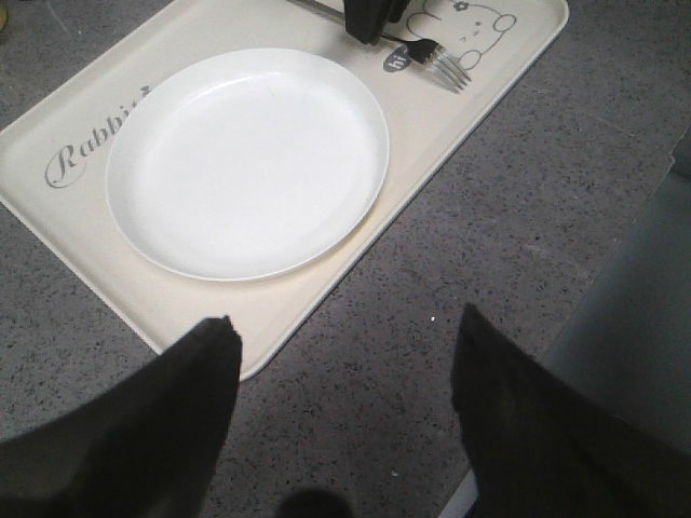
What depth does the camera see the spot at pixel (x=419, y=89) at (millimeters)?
About 380 millimeters.
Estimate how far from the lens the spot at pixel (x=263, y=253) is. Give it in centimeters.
About 32.4 centimeters.
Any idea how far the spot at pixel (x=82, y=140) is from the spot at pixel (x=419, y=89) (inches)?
About 9.7 inches.
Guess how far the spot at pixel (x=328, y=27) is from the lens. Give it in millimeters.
About 420 millimeters.
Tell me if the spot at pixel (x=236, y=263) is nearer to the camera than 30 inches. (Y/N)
Y.
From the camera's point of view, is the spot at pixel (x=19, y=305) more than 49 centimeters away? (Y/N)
N.
